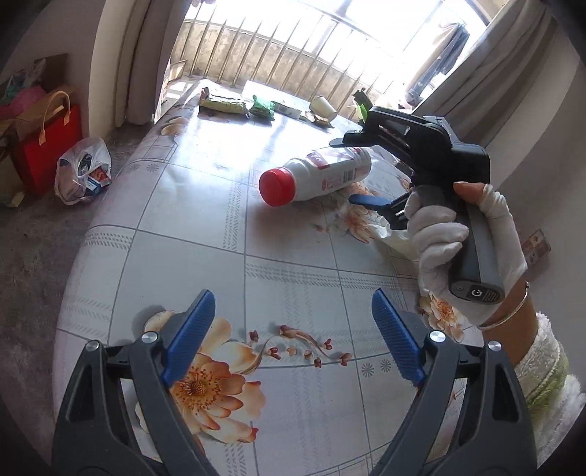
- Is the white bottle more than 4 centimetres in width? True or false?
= True
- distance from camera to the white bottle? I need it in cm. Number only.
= 25.3
